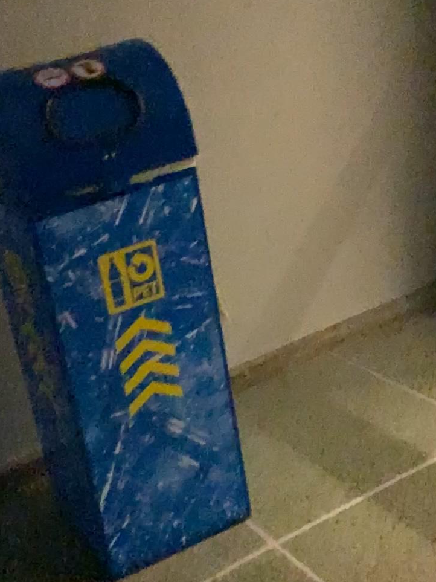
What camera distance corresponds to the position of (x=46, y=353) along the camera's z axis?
1.91 metres

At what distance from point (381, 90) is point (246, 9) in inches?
21.4

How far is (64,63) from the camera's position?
183cm

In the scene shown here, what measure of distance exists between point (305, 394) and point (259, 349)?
0.66ft

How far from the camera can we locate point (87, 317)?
1.90 m

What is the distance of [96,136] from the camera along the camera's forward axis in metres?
1.82

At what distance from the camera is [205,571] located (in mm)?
2115

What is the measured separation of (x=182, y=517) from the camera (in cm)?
215

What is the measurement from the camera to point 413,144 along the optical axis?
2990 mm

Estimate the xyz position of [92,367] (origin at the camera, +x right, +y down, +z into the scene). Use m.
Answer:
(-0.25, 0.15, 1.94)

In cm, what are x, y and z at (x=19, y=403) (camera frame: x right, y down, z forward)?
(-52, 29, 252)

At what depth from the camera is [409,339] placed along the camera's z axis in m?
2.99

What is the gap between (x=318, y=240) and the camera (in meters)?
2.87

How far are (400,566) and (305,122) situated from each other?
1.27 m

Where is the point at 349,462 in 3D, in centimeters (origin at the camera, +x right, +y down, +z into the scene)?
(33, 43, 243)
